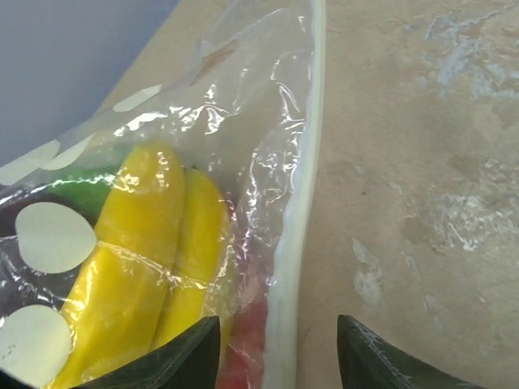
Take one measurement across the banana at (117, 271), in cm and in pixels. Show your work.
True size ~ 3.4 cm
Endpoints: (86, 261), (167, 287)
Apparent size = sqrt((167 - 86)**2 + (287 - 261)**2) = 85 px
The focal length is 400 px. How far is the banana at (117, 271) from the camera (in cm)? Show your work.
Depth = focal length * true size / apparent size = 400 * 3.4 / 85 = 16.0 cm
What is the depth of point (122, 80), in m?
0.37
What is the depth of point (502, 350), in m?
0.16
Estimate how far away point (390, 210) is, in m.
0.20
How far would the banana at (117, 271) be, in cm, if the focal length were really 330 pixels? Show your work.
Depth = focal length * true size / apparent size = 330 * 3.4 / 85 = 13.2 cm
